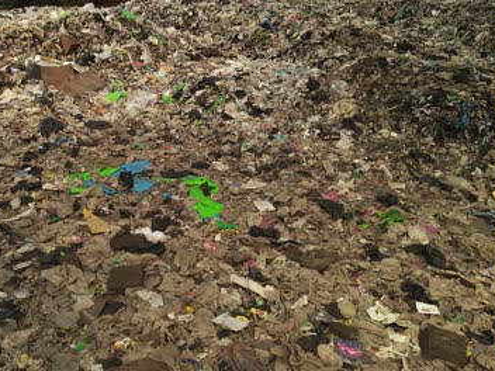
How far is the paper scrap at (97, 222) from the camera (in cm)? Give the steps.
Endpoints: (82, 209), (111, 231)
Real size ≈ 25.5 cm
Apparent size = √((111 - 82)² + (231 - 209)²) = 36 px
Focal length ≈ 470 px
Distance from the camera = focal length · real size / apparent size = 470 · 25.5 / 36 = 332.9 cm
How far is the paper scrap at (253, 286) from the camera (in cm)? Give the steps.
Endpoints: (229, 278), (278, 295)
Real size ≈ 30.7 cm
Apparent size = √((278 - 229)² + (295 - 278)²) = 52 px
Distance from the camera = focal length · real size / apparent size = 470 · 30.7 / 52 = 277.5 cm
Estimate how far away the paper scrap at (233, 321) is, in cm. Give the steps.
Endpoints: (214, 317), (247, 326)
Real size ≈ 18.9 cm
Apparent size = √((247 - 214)² + (326 - 317)²) = 34 px
Distance from the camera = focal length · real size / apparent size = 470 · 18.9 / 34 = 261.3 cm
